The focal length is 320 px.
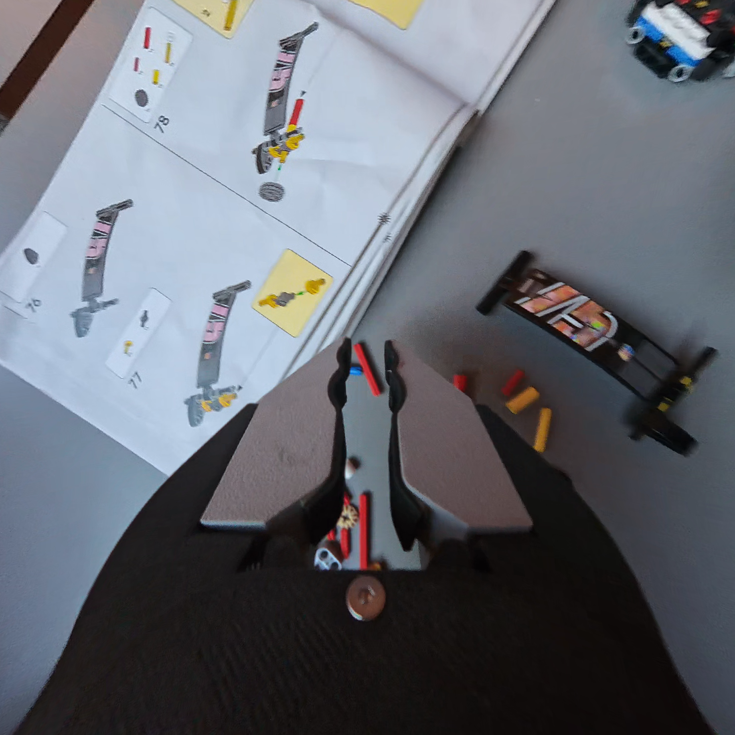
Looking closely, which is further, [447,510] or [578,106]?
[578,106]

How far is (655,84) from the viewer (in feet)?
0.60

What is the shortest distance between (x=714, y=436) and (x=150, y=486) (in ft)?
1.02

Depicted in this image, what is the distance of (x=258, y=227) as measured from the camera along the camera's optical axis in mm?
182

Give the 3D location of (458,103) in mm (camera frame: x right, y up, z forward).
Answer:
(47, 137, 170)

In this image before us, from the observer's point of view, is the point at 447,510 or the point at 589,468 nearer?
the point at 447,510

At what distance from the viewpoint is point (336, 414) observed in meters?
0.09

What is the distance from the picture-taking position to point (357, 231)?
0.17 meters

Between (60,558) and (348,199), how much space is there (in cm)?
26.5

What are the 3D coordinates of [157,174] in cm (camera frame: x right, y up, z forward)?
(-12.3, 11.4, 19.2)

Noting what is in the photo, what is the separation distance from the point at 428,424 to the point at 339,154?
0.527 feet

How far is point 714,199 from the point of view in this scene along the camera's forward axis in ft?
0.58

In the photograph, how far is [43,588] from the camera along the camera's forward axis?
0.620 feet

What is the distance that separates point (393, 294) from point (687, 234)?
163 mm

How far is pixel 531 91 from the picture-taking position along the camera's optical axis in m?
0.19

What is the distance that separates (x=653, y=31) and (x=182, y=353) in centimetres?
30.9

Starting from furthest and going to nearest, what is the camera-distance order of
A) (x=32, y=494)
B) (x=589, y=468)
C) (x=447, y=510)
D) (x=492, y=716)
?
(x=32, y=494)
(x=589, y=468)
(x=447, y=510)
(x=492, y=716)

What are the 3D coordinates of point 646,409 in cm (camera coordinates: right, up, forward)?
(14.0, -2.1, 16.1)

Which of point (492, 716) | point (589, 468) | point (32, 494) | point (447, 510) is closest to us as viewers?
point (492, 716)

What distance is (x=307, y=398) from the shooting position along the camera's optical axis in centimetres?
9.7

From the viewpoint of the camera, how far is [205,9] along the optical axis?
0.610 feet

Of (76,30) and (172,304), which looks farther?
(76,30)

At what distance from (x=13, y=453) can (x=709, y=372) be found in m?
0.40
